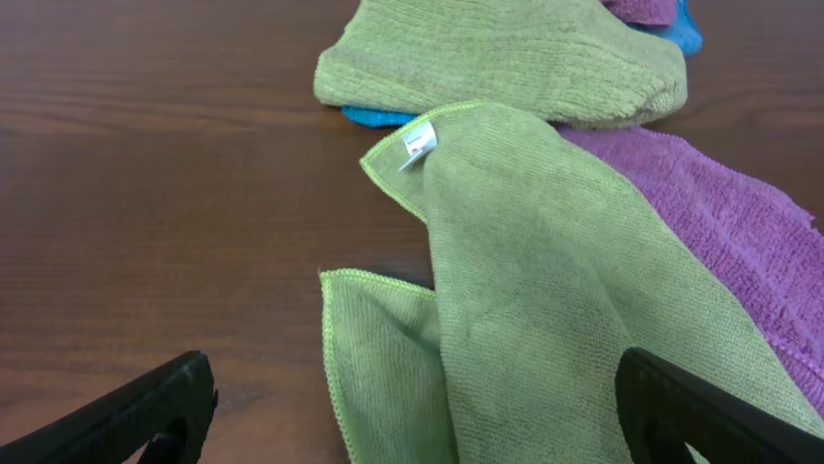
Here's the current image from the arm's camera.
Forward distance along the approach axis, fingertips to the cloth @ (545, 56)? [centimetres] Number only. 21
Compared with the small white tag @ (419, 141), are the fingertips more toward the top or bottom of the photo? bottom
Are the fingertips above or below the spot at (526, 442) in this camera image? above
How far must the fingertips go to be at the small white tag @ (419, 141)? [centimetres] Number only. 18
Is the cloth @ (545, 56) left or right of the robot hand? right
